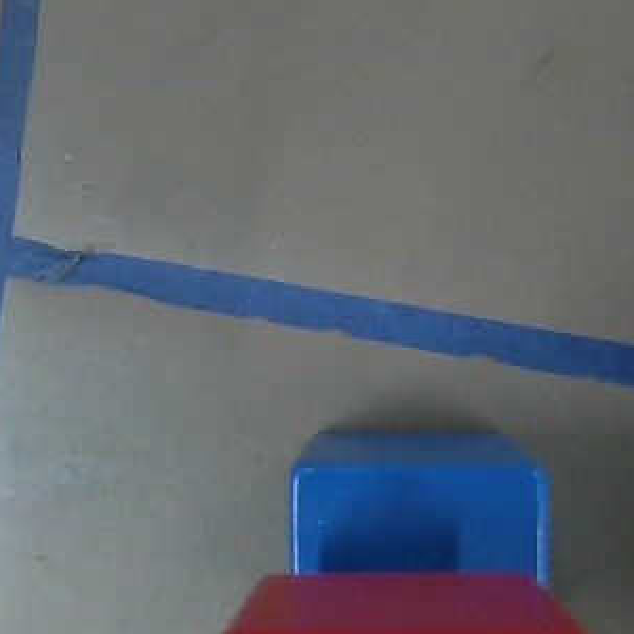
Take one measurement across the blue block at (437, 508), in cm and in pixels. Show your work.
True size ≈ 4.9 cm
Edge pixels: (289, 508), (548, 508)
Apparent size = 548 - 289 = 259 px
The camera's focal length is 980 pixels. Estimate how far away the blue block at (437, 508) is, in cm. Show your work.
Distance = focal length · true size / apparent size = 980 · 4.9 / 259 = 18.5 cm
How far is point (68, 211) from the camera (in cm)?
23.7
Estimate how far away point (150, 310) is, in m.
0.24
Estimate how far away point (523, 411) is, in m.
0.23
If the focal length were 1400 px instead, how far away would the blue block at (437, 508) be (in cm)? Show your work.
Distance = focal length · true size / apparent size = 1400 · 4.9 / 259 = 26.5 cm
